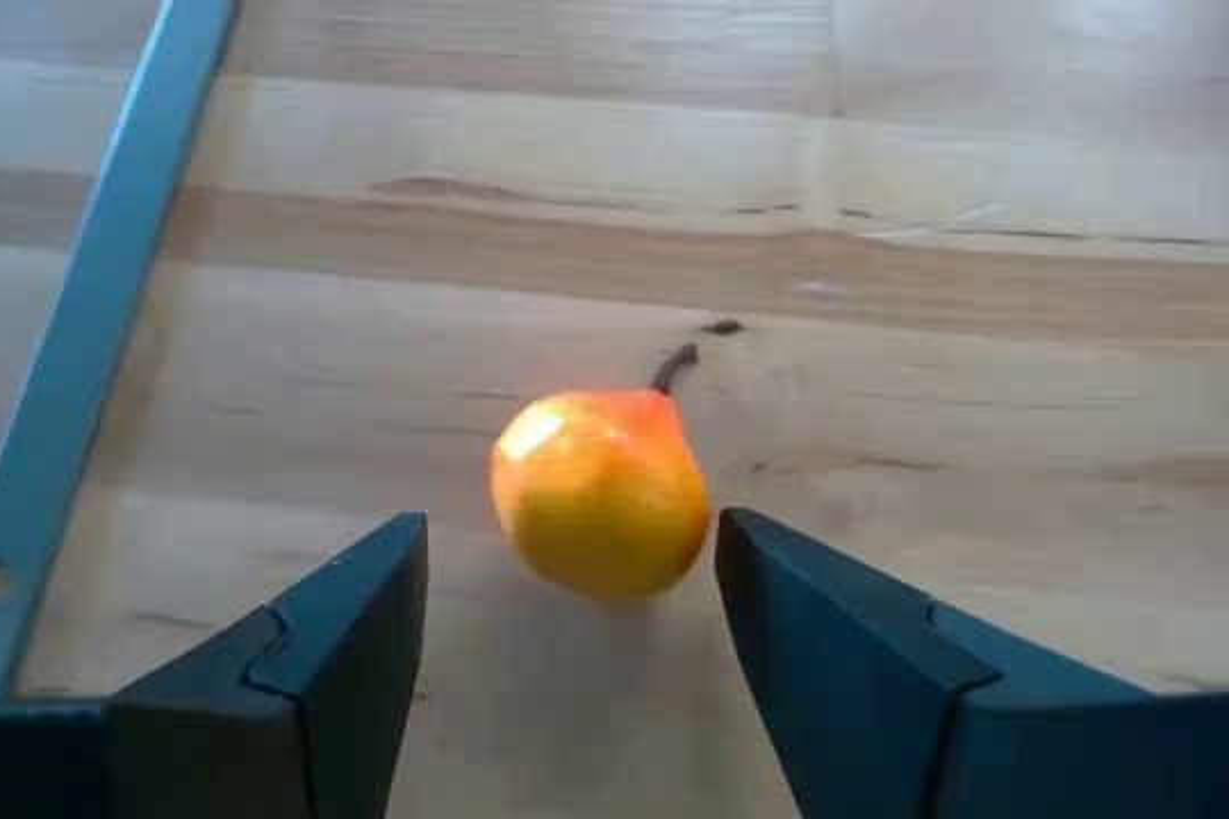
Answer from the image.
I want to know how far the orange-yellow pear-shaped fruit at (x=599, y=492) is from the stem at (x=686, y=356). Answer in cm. 4.1 cm
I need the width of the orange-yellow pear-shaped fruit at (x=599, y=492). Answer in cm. 2.9 cm
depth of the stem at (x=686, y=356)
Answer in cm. 12.5 cm
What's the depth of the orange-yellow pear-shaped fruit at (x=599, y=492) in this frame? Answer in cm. 9.4 cm
